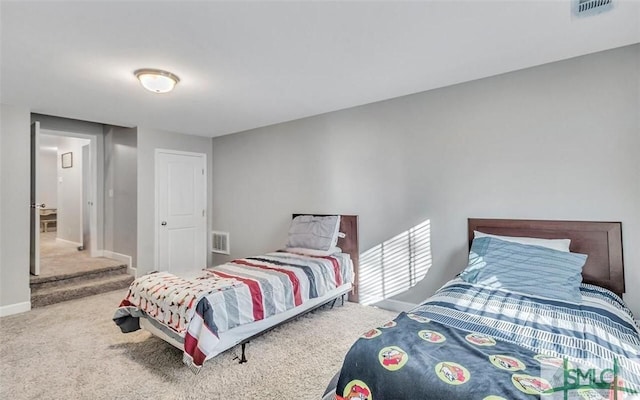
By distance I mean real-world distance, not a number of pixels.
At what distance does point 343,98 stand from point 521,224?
2.13 meters

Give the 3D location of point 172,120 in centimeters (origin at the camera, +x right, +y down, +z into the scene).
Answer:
(-204, -110, 420)

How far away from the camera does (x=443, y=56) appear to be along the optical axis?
7.88 ft

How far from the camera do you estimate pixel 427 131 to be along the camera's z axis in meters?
3.19

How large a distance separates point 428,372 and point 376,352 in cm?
23

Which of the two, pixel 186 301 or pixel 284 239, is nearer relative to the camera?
pixel 186 301

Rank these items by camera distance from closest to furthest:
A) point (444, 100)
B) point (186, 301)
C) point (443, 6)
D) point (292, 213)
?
point (443, 6) < point (186, 301) < point (444, 100) < point (292, 213)

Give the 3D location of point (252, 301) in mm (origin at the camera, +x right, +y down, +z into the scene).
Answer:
(-534, 803, 2404)

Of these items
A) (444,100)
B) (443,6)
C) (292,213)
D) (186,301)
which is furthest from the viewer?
(292,213)

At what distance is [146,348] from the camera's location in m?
2.58

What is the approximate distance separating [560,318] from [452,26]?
187 centimetres

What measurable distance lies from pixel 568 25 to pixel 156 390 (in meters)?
3.63

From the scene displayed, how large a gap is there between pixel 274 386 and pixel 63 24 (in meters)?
2.68

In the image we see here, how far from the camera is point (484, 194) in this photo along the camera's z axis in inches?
113

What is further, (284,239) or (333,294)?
(284,239)

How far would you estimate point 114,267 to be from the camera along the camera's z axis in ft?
14.8

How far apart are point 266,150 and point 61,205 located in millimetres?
5113

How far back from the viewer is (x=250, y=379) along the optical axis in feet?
7.00

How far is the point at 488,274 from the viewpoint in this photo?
2277 mm

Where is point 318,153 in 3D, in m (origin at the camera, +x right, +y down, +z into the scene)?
(-0.02, -0.61, 4.02)

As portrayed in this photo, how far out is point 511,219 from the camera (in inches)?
107

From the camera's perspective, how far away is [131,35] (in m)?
2.02

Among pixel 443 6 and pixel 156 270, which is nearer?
pixel 443 6
